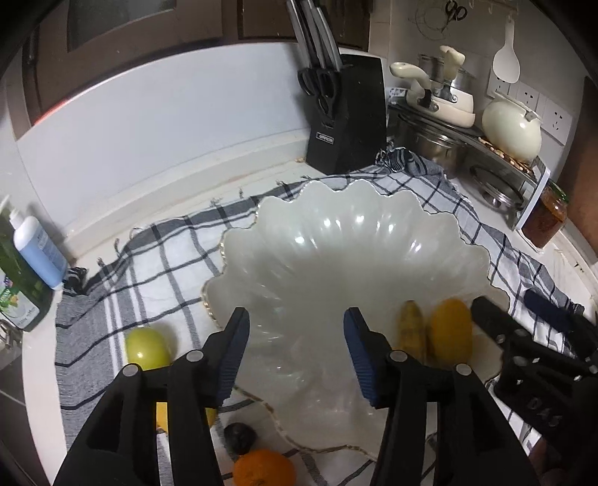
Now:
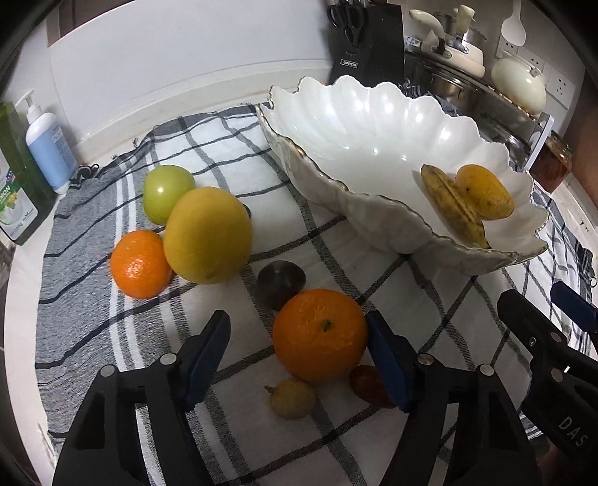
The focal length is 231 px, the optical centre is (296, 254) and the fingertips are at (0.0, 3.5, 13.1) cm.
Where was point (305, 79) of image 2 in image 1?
[263, 205]
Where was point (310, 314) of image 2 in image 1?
[250, 473]
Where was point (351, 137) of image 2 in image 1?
[319, 260]
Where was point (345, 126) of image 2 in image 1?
[312, 249]
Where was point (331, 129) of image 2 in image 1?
[294, 259]
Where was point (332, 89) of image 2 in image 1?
[295, 208]
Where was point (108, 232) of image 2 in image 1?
[106, 360]
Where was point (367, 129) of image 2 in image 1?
[337, 247]
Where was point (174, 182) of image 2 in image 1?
[150, 347]
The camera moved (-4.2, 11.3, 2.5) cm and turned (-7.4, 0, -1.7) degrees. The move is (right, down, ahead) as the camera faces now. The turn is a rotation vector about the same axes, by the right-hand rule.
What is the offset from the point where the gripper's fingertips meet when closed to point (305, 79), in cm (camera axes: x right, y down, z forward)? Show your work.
Match in image 1: (263, 205)
Lens distortion: too large to triangulate
Depth by eye: about 20.6 cm
Right of the camera: about 1.0 cm
Down from the camera: about -19.7 cm
From the fingertips = (right, down, depth) - fingertips = (1.0, -19.7, 20.6) - (0.0, 3.5, 13.1) = (1.0, -23.2, 7.5) cm
Would closing now pinch that exact spot? no
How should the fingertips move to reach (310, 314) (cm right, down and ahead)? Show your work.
Match in image 1: (250, 473)
Lens distortion: too large to triangulate
Depth by eye: about 9.8 cm
Right of the camera = (x - centre x) * depth / focal length = (310 - 296) * 9.8 / 231 = 0.6 cm
Down from the camera = (y - centre y) * depth / focal length = (314 - 254) * 9.8 / 231 = 2.5 cm
From the fingertips = (right, down, depth) - fingertips = (0.6, 2.5, 9.8) - (0.0, 3.5, 13.1) = (0.6, -1.0, -3.3) cm
Would closing now pinch that exact spot? maybe
